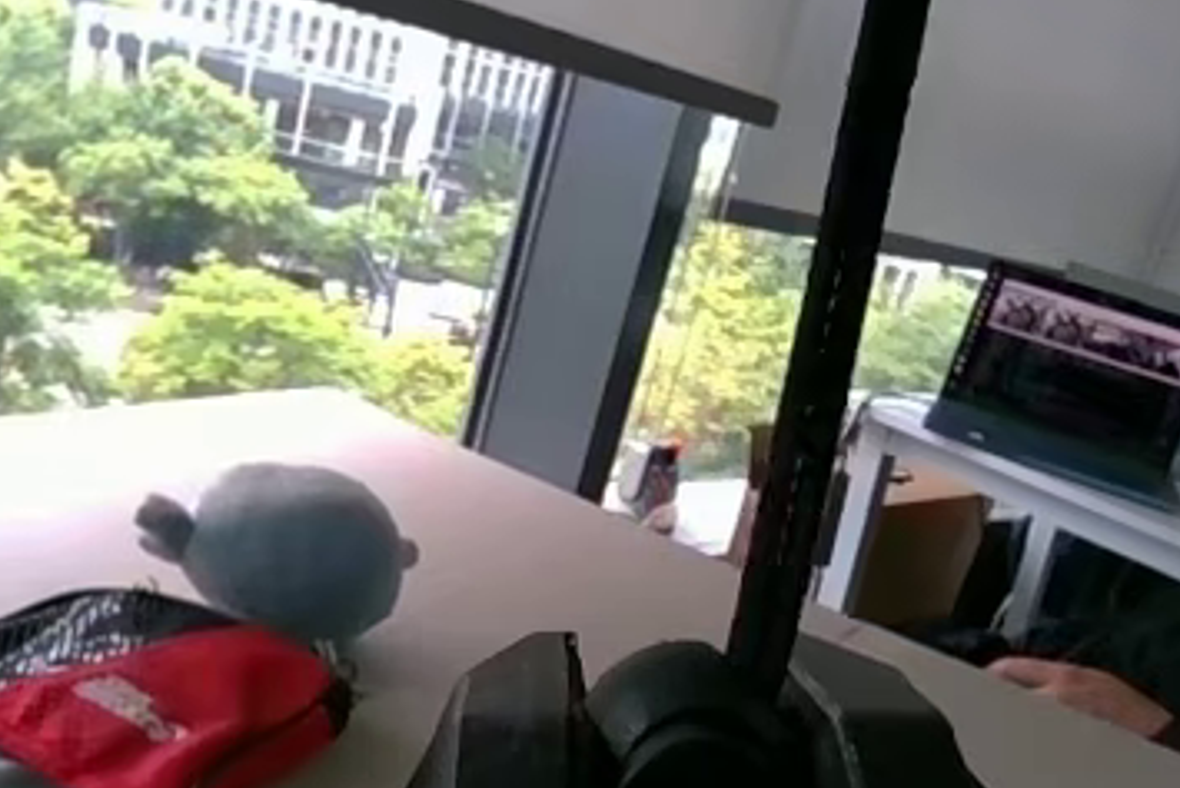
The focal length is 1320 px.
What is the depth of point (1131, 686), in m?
0.944
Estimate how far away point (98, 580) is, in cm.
52.3
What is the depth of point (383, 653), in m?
0.526
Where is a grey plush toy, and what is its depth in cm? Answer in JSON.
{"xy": [287, 540], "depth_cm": 48.3}
